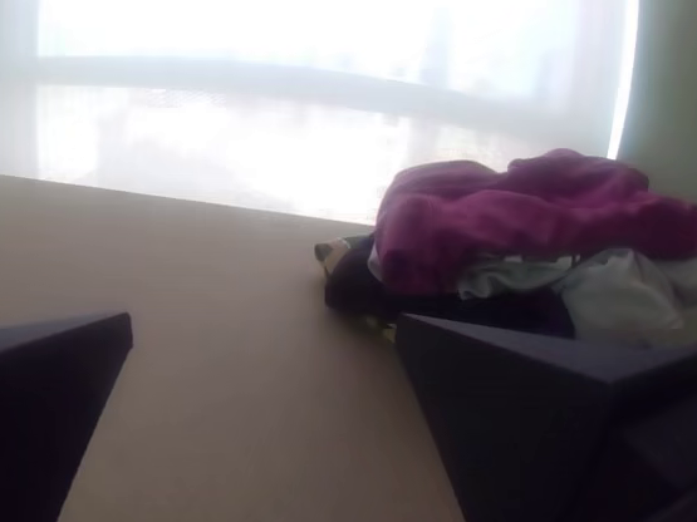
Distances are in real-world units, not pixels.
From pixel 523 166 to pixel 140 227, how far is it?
0.396 metres

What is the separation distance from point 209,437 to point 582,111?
795 millimetres

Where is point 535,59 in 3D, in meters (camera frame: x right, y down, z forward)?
(0.347, -0.338, 0.655)

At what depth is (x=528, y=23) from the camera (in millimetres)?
627

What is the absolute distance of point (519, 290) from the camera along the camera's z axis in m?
0.280

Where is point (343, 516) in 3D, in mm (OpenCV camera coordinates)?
(3, 132, 196)

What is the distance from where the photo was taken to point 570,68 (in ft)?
2.166

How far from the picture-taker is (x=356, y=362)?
315 millimetres

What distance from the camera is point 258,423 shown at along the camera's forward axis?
0.244m

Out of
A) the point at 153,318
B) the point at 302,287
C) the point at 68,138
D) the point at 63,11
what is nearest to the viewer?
the point at 153,318

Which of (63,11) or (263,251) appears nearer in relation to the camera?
(263,251)

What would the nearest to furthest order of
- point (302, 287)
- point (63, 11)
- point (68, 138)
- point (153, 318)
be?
point (153, 318) → point (302, 287) → point (63, 11) → point (68, 138)

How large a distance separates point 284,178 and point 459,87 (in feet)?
1.141

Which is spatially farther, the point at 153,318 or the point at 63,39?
the point at 63,39

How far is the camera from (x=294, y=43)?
64.4 centimetres

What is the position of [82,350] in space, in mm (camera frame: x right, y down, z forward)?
(-52, 20, 74)

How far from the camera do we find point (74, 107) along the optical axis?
2.199 feet

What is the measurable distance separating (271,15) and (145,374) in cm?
60.4

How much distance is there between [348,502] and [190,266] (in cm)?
27.2

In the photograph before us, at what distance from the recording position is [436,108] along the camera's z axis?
0.696m

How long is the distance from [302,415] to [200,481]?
79mm

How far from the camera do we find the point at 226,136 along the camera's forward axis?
710 millimetres

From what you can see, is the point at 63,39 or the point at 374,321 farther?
the point at 63,39
